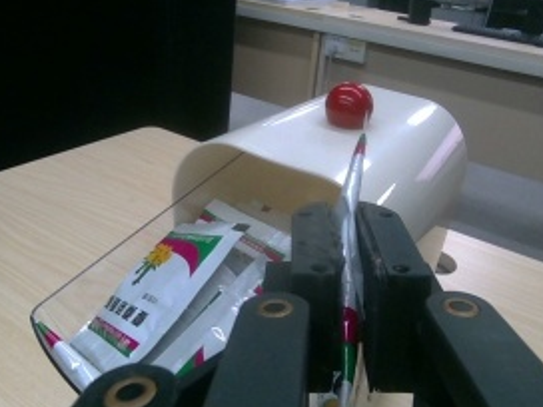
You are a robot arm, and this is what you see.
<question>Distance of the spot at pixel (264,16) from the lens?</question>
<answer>1701mm</answer>
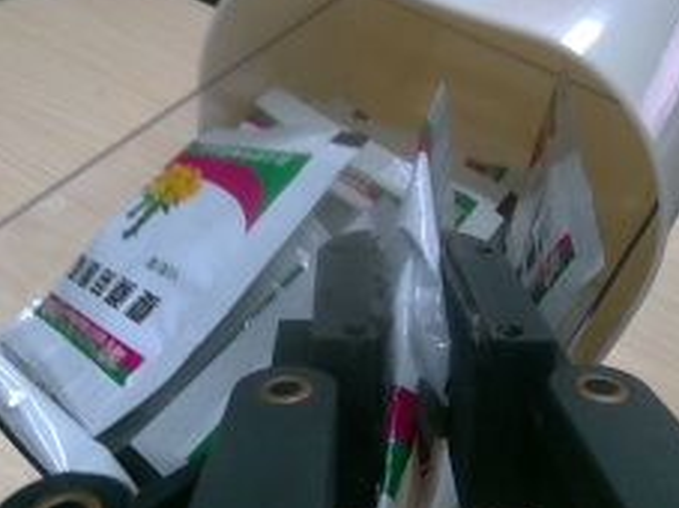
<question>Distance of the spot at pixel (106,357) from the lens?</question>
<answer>134mm</answer>
